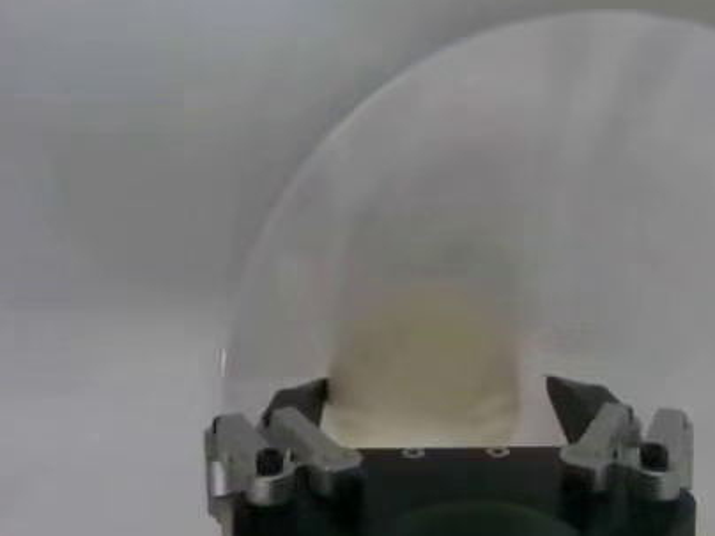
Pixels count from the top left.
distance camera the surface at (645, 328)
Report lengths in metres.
About 0.246 m
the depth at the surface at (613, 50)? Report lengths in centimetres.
About 22.0 cm
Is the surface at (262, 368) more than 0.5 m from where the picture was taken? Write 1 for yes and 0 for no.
0
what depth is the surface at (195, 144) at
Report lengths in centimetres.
About 23.7 cm
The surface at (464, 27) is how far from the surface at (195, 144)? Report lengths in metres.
About 0.119 m
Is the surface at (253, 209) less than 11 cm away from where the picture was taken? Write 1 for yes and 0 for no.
0
